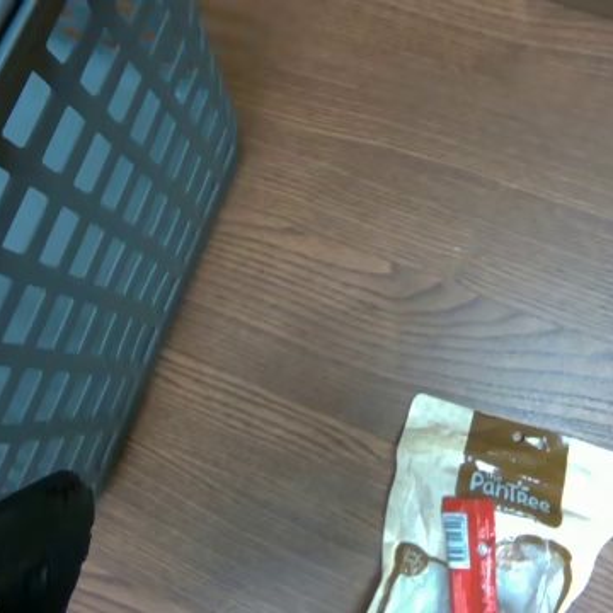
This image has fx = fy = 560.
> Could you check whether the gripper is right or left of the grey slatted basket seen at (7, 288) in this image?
right
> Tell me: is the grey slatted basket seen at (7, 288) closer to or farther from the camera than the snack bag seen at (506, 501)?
closer
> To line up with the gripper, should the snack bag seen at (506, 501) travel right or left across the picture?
left
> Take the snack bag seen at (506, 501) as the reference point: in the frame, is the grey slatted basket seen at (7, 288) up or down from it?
up
